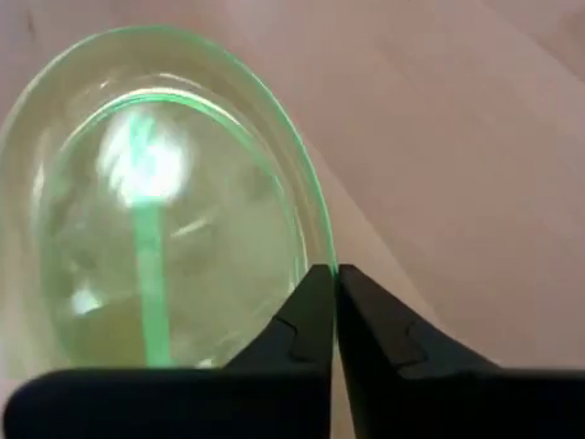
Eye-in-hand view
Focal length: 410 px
I'm checking: the spot at pixel x=497, y=280 further than 7.7 cm from the camera?
Options: Yes | No
Yes

Please tell me the depth of the spot at pixel x=468, y=258 as seen from the camera.
Options: 14.6 cm | 7.1 cm
14.6 cm

Depth of the spot at pixel x=230, y=219 from the viewer?
Options: 16.0 cm | 8.9 cm | 51.6 cm | 28.7 cm
16.0 cm

